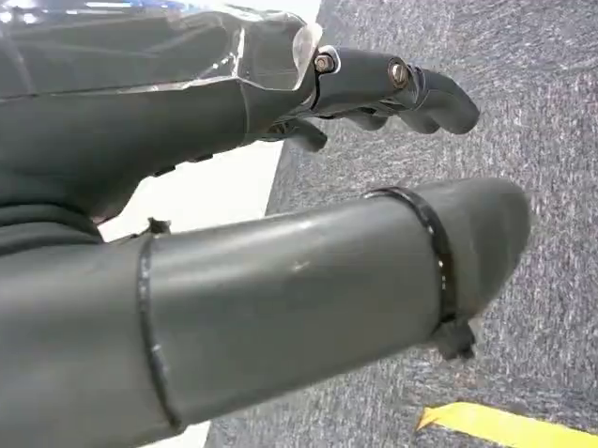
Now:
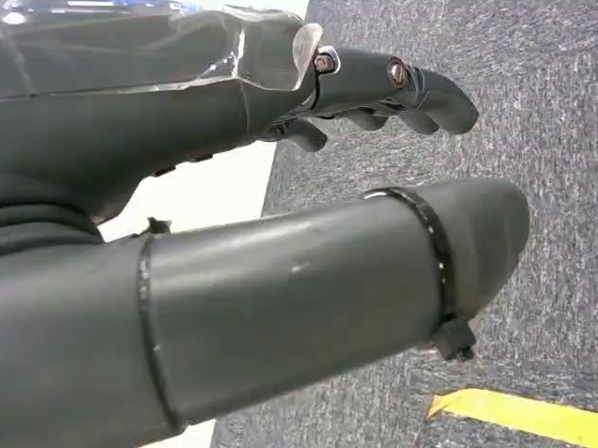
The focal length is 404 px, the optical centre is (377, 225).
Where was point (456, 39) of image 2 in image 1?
[461, 55]
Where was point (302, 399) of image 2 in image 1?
[296, 406]
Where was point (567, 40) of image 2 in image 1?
[568, 60]
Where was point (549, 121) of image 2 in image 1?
[548, 139]
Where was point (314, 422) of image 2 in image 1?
[307, 429]
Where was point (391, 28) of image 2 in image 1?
[397, 41]
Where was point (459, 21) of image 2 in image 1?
[464, 36]
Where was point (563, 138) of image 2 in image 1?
[561, 157]
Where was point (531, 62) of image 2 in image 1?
[533, 80]
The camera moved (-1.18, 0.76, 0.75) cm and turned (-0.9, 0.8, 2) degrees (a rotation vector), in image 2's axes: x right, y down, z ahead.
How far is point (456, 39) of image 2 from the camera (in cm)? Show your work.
Match in image 1: (461, 55)
Lens distortion: small
Without the rotation = (461, 55) rotated by (0.9, -0.8, -2) degrees = (450, 45)
Parallax in x = 450 - 456 = -6 px, too small to triangulate
Depth by eye: about 74.3 cm
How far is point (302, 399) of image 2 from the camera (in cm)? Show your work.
Match in image 1: (296, 406)
Lens distortion: small
Without the rotation = (296, 406) rotated by (0.9, -0.8, -2) degrees = (297, 402)
Parallax in x = 297 - 302 = -5 px, too small to triangulate
Depth by eye: about 79.3 cm
